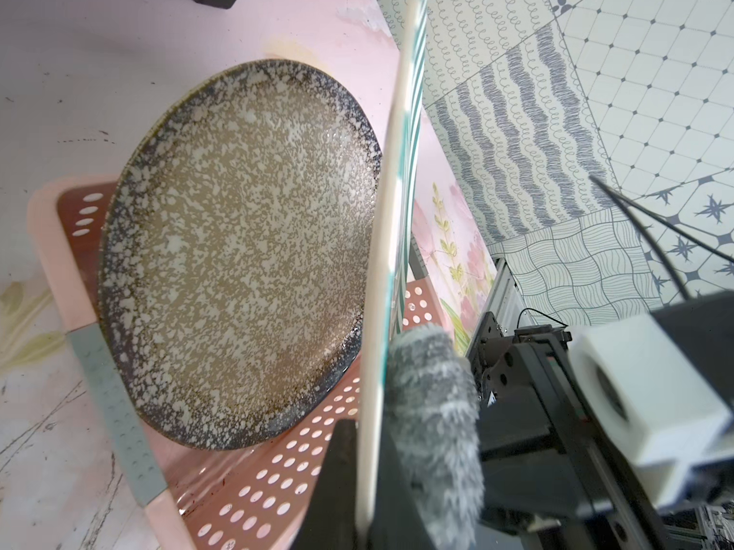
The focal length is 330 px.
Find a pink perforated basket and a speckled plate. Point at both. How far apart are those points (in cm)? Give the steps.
Pink perforated basket: pixel (232, 500), depth: about 22.0 cm
Speckled plate: pixel (239, 221), depth: about 22.0 cm
Offset across the image: about 17.7 cm
Depth offset = 22.0 - 22.0 = 0.0 cm
Straight-line distance = sqrt(offset across the image^2 + depth offset^2) = sqrt(17.7^2 + 0.0^2) = 17.7 cm
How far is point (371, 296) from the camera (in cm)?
7.0
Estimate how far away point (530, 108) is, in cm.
65.6
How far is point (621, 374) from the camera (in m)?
0.092
